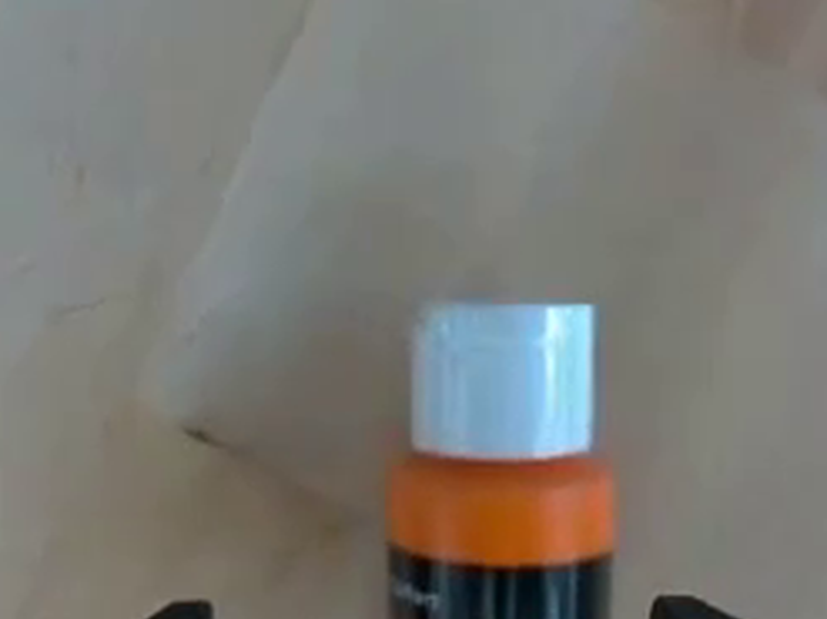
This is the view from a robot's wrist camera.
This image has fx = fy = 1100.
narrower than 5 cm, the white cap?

yes

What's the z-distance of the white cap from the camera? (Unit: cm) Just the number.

14.8

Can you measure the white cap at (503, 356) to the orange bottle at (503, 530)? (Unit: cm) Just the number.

2.4

